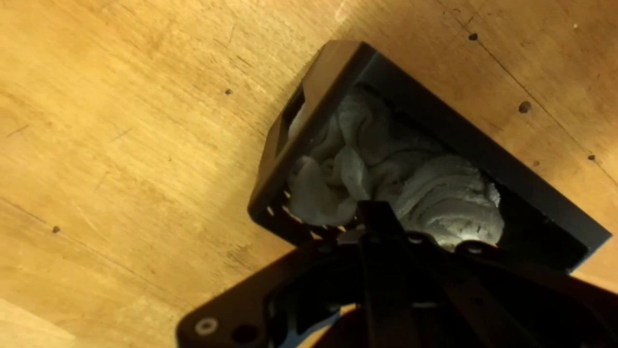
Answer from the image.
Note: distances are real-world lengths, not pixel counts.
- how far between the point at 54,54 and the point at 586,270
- 0.463 m
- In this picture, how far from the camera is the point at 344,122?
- 0.195 m
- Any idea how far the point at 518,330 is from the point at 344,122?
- 0.138 m
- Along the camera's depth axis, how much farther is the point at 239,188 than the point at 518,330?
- 0.197 m
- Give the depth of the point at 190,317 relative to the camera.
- 0.089 m
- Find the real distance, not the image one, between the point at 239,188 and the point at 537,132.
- 0.238 m
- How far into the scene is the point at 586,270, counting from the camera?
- 0.325 m
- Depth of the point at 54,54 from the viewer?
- 0.234 m
